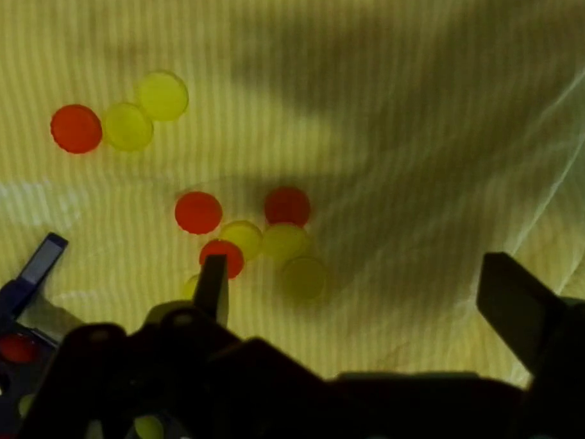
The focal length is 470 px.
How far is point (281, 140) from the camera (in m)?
0.306
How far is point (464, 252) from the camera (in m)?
0.303
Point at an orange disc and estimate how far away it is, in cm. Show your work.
Pixel: (77, 129)
Opposite edges: (50, 131), (101, 126)
Apparent size = √((101 - 50)² + (131 - 126)²) = 51 px
Physical size ≈ 3.4 cm
Distance from the camera = focal length · physical size / apparent size = 470 · 3.4 / 51 = 31.3 cm
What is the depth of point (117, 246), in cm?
33.8
